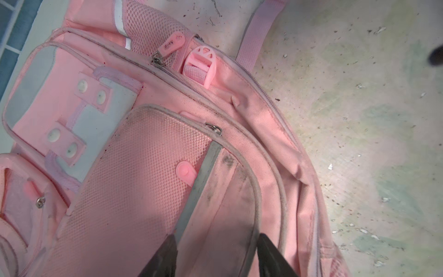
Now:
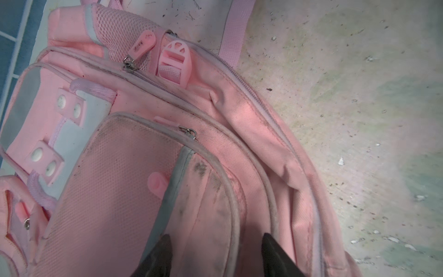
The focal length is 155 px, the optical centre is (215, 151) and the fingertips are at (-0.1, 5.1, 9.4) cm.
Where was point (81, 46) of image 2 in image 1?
[100, 33]
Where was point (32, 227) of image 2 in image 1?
[49, 205]
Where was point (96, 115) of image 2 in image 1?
[123, 104]
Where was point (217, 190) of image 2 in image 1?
[243, 181]
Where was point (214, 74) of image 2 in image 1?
[238, 81]
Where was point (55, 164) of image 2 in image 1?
[77, 146]
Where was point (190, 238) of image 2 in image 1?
[214, 220]
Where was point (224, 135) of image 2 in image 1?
[243, 135]
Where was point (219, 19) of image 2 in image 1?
[238, 30]
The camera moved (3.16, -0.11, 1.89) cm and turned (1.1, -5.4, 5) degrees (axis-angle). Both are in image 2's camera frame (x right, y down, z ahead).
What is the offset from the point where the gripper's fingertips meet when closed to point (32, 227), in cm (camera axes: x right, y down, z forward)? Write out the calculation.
In image 1: (49, 205)
Lens distortion: small
Corrected for the turn = (49, 205) rotated by (-1.1, 5.4, -5) degrees = (81, 216)
Parallax in x = 81 − 32 = 49 px
Pixels from centre = 81 − 215 = -134 px
Depth = (focal length × move right − pixels from centre × move ahead) ÷ parallax = (155 × 3.16 − (-134) × 1.89) ÷ 49 = (489.8 − (-253.26)) ÷ 49 = 743.06 ÷ 49 = 15.2 cm
Right of the camera ≈ -18.0 cm
Down from the camera ≈ 6.9 cm
Offset = (right, down, depth) − fingertips = (-18.0, 6.9, 15.2) − (-0.1, 5.1, 9.4) = (-17.9, 1.8, 5.8) cm
Between the fingers? no
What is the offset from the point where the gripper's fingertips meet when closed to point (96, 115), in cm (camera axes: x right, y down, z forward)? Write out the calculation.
In image 1: (123, 104)
Lens distortion: small
Corrected for the turn = (123, 104) rotated by (-1.1, 5.4, -5) degrees = (139, 117)
Parallax in x = 139 − 96 = 43 px
Pixels from centre = 139 − 215 = -76 px
Depth = (focal length × move right − pixels from centre × move ahead) ÷ parallax = (155 × 3.16 − (-76) × 1.89) ÷ 43 = (489.8 − (-143.64)) ÷ 43 = 633.44 ÷ 43 = 14.7 cm
Right of the camera ≈ -11.3 cm
Down from the camera ≈ -3.2 cm
Offset = (right, down, depth) − fingertips = (-11.3, -3.2, 14.7) − (-0.1, 5.1, 9.4) = (-11.2, -8.3, 5.3) cm
Between the fingers? no
